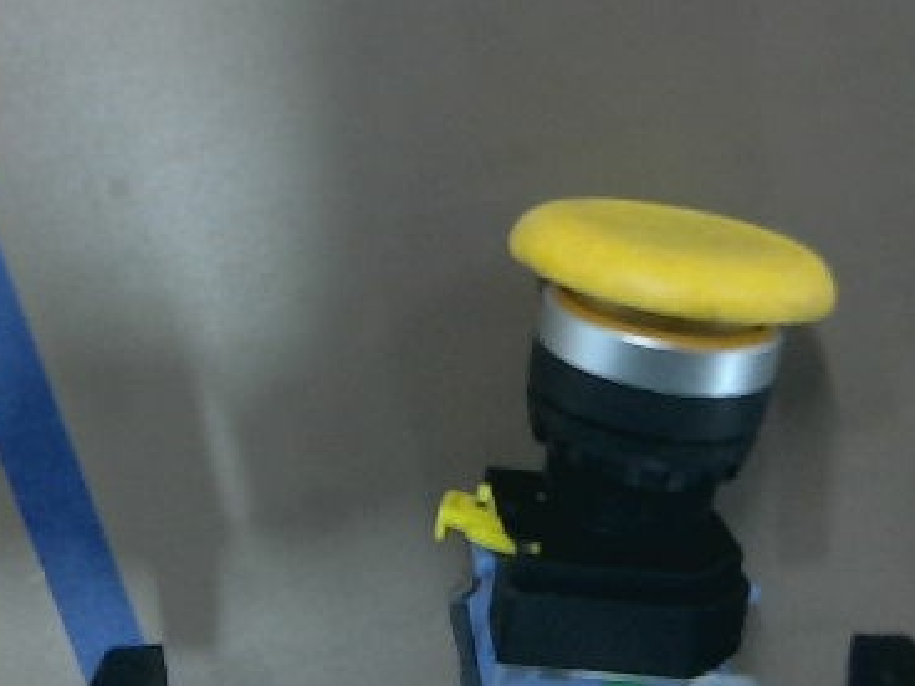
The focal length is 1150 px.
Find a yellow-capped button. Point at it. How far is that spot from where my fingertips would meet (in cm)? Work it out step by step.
Where the fingertips would meet: at (498, 671), depth ≈ 16.0 cm
Yellow-capped button: at (637, 254), depth ≈ 13.0 cm
Forward = object depth - fingertip depth = 13.0 - 16.0 = -3.0 cm
Right of the fingertips ≈ 1.3 cm
Down from the fingertips ≈ -5.8 cm
Total distance = sqrt(forward^2 + right^2 + down^2) = sqrt((-3.0)^2 + 1.3^2 + (-5.8)^2) = 6.7 cm
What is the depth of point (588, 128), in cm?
15.7
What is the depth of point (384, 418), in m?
0.163
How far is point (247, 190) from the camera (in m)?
0.156
